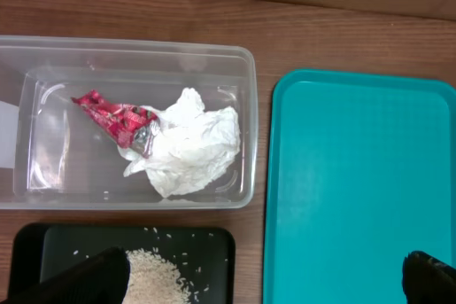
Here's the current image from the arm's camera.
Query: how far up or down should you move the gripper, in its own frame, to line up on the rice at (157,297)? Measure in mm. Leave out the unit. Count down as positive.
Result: 264
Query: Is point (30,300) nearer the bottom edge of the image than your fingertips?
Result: yes
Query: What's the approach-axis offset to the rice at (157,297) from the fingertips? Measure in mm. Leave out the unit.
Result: 195
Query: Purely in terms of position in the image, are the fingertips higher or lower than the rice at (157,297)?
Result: higher
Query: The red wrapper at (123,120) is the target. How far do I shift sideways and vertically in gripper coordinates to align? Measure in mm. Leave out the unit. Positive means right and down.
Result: [-182, 41]
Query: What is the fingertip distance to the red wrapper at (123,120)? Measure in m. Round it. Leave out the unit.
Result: 0.33
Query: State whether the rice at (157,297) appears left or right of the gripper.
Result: left
